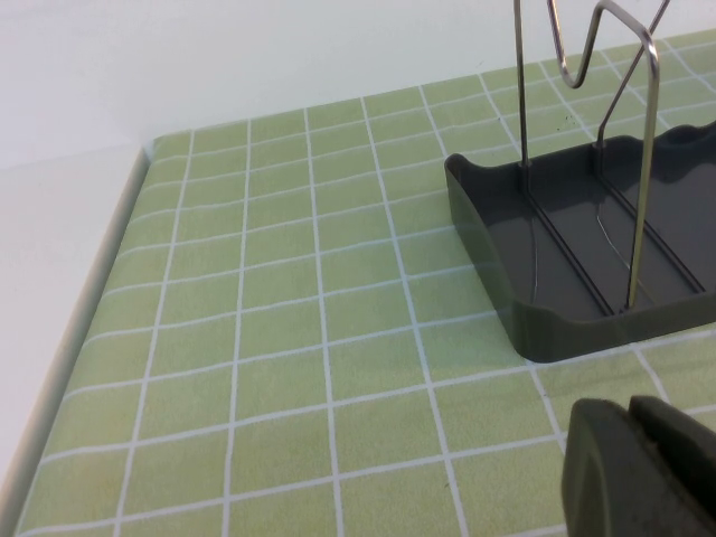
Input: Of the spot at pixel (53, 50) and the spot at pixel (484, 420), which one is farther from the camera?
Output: The spot at pixel (53, 50).
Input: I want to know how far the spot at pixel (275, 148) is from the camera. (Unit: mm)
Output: 515 mm.
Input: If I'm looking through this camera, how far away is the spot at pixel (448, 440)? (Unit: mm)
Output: 287 mm.
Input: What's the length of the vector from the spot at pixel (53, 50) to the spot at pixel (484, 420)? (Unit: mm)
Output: 432 mm.
